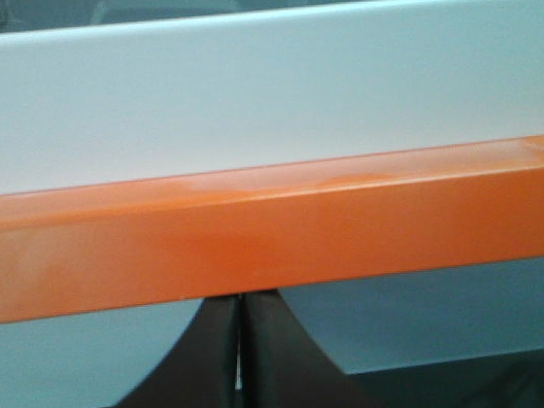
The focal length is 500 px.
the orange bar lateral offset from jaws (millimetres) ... left by 42
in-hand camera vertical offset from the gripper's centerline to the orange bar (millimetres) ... up by 17
